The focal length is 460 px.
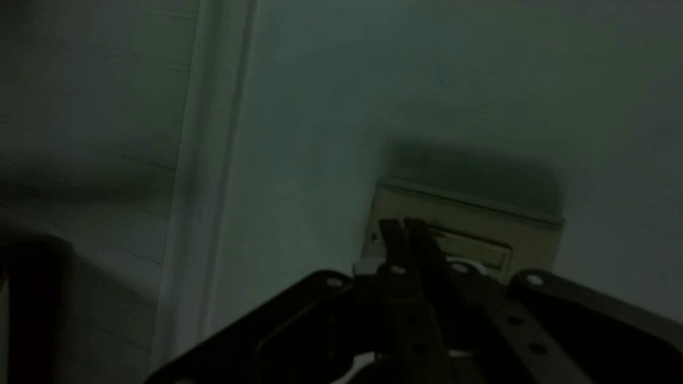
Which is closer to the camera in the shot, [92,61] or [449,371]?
[449,371]

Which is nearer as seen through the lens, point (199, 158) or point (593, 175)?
point (593, 175)

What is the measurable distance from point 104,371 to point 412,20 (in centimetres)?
42.0

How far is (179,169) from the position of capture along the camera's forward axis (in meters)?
0.381

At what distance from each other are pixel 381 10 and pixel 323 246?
17.8 centimetres

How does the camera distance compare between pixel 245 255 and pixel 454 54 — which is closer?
pixel 454 54

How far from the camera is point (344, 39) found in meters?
0.331

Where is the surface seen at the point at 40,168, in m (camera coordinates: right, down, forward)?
(-0.289, -0.023, 0.426)

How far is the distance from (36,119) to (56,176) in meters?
0.057

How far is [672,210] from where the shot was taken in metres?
0.284

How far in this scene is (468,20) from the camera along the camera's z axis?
12.02 inches

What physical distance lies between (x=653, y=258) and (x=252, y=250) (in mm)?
279

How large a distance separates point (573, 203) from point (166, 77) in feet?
1.052

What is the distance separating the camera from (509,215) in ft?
0.893

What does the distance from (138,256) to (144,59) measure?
17.3 cm

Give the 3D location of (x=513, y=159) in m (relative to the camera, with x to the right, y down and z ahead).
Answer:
(0.113, -0.022, 0.308)

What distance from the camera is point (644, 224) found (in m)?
0.290

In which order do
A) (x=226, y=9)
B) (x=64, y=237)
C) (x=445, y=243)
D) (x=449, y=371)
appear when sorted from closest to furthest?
(x=449, y=371), (x=445, y=243), (x=226, y=9), (x=64, y=237)

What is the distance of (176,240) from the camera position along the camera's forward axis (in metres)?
0.390

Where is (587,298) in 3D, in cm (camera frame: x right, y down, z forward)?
(6.1, 2.6, 11.6)

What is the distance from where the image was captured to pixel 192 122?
372mm

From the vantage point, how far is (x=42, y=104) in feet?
1.368

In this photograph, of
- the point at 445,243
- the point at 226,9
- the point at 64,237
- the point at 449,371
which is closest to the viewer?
the point at 449,371
